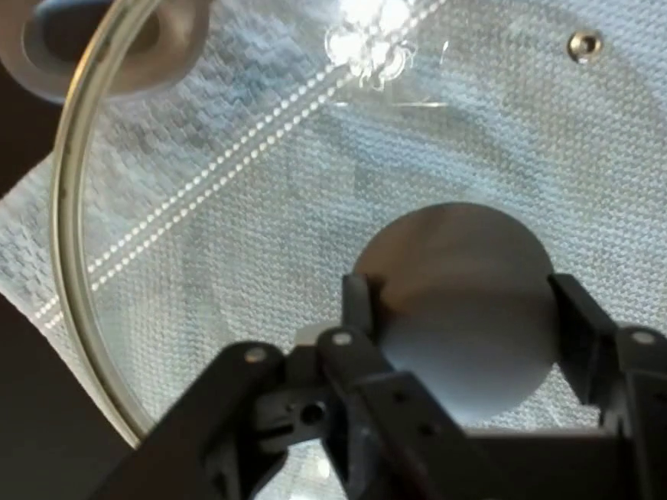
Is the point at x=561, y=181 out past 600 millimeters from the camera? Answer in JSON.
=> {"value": false}
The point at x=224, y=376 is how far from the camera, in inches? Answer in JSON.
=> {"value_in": 4.3}
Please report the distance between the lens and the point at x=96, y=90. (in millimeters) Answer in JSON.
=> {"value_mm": 181}
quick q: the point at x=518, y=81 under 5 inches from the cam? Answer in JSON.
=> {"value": false}
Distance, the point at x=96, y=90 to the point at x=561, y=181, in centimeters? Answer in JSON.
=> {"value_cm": 21.3}
